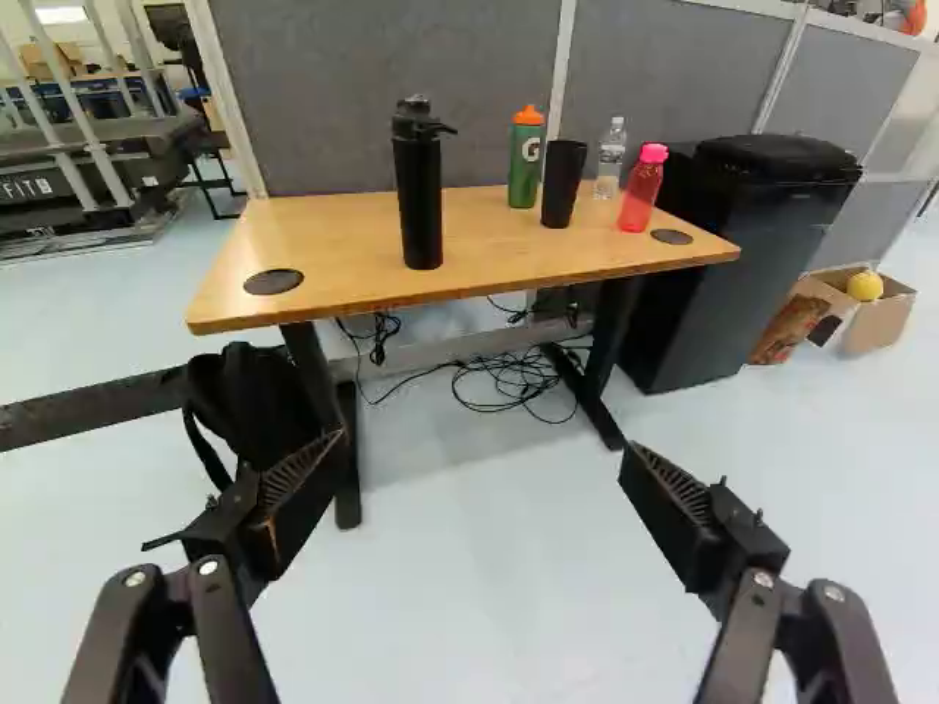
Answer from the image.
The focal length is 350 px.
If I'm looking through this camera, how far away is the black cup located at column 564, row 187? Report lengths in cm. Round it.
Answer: Approx. 76 cm.
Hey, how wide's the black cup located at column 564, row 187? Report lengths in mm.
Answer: Approx. 76 mm.
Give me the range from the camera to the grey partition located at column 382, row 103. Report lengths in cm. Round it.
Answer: Approx. 91 cm.
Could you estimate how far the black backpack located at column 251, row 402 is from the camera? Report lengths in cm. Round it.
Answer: Approx. 88 cm.
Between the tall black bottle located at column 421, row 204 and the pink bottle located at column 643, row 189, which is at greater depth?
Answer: The pink bottle.
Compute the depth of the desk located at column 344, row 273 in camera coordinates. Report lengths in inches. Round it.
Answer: Approx. 25 in.
